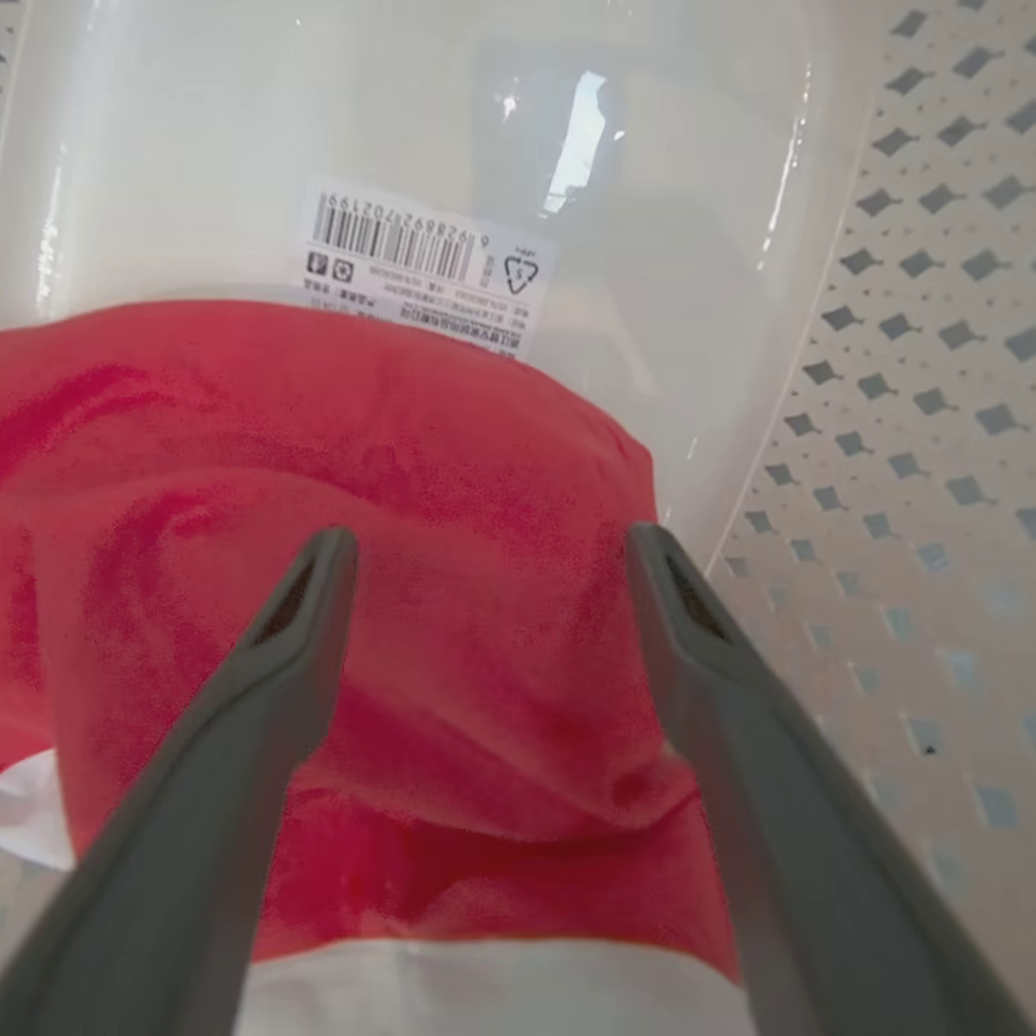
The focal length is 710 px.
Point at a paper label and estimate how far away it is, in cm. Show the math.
Location: (426, 268)
Opposite edges: (297, 236), (542, 299)
Size in the image = √((542 − 297)² + (299 − 236)²) = 253 px
Real size ≈ 6.3 cm
Depth = focal length × real size / size in the image = 710 × 6.3 / 253 = 17.7 cm
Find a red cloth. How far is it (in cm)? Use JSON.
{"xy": [125, 426], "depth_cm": 14.5}
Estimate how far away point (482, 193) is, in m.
0.169
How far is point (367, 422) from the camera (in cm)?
13.8
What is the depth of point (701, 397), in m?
0.169
